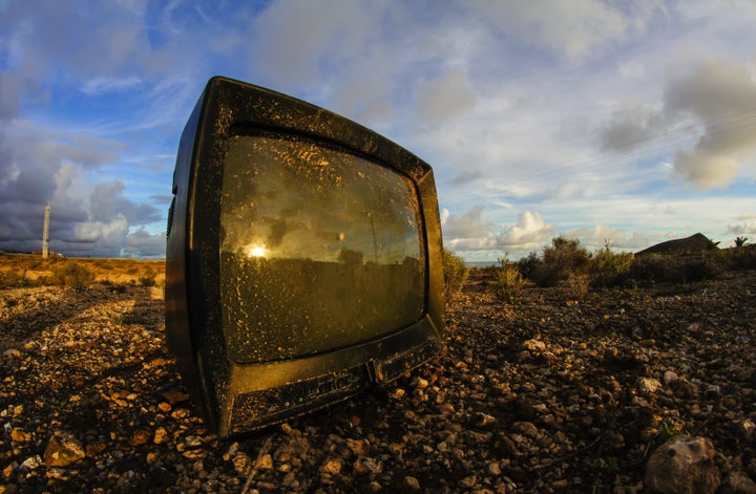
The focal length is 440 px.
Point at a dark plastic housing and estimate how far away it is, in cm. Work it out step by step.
Position in the image: (305, 263)
Edges: (286, 97), (305, 411)
Size in the image = √((305 − 286)² + (411 − 97)²) = 315 px
Actual size ≈ 34.9 cm
Distance = focal length × actual size ÷ size in the image = 440 × 34.9 ÷ 315 = 48.7 cm
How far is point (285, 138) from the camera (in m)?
0.496
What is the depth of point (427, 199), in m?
0.697
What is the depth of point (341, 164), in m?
0.554
